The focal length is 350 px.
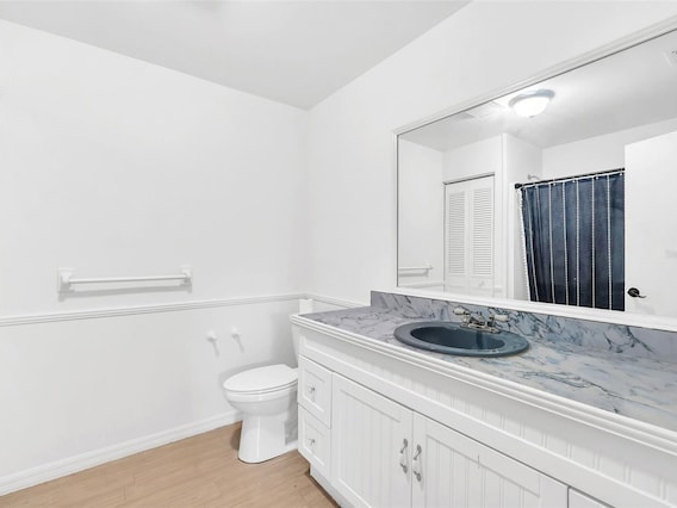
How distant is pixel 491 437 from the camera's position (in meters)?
1.01

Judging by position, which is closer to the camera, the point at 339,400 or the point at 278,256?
the point at 339,400

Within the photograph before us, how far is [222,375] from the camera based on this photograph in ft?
7.70

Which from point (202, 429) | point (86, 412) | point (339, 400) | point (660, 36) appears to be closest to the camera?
point (660, 36)

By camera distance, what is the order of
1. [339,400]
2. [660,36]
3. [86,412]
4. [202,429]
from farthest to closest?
[202,429], [86,412], [339,400], [660,36]

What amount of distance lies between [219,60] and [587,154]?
1.96 m

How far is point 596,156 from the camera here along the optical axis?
4.33ft

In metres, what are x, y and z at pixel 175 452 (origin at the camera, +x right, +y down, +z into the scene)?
(-0.98, 1.19, 2.04)

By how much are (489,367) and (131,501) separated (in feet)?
5.81

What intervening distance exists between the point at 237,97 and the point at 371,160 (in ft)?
3.54

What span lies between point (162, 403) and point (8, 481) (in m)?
0.73

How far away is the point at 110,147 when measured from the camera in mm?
1951

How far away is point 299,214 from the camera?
2.74 meters

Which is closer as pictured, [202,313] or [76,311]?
[76,311]

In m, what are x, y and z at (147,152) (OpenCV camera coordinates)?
(-1.17, -0.62, 2.07)

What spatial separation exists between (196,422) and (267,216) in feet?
4.85

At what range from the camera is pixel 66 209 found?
1.82 m

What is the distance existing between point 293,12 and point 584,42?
1237 mm

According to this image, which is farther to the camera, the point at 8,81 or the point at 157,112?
the point at 157,112

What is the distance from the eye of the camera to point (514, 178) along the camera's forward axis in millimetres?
1560

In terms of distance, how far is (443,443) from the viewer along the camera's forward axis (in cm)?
114

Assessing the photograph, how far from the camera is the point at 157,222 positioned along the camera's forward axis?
210cm

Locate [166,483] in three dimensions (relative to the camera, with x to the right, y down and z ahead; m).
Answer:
(-0.90, 1.19, 1.77)
